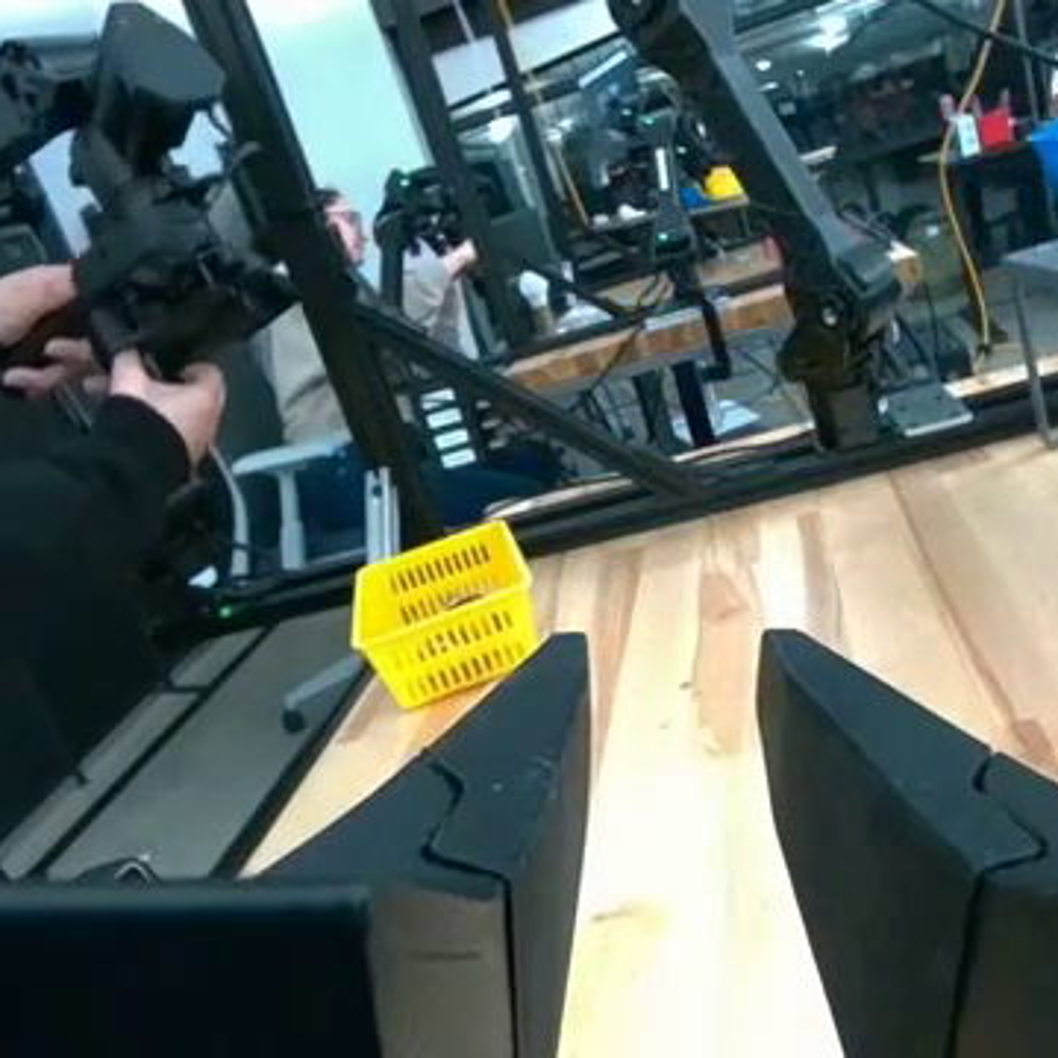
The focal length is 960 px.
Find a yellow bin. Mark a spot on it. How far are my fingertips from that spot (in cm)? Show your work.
Where the fingertips would meet: pixel (698, 686), depth ≈ 10.9 cm
Yellow bin: pixel (480, 636), depth ≈ 57.4 cm
Ahead = object depth - fingertip depth = 57.4 - 10.9 = 46.5 cm
Right of the fingertips ≈ -8.5 cm
Down from the fingertips ≈ 4.9 cm
Total distance = √(ahead² + right² + down²) = √(46.5² + (-8.5)² + 4.9²) = 47.5 cm
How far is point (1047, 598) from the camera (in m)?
0.488
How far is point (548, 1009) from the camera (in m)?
0.077
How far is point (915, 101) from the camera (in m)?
3.849
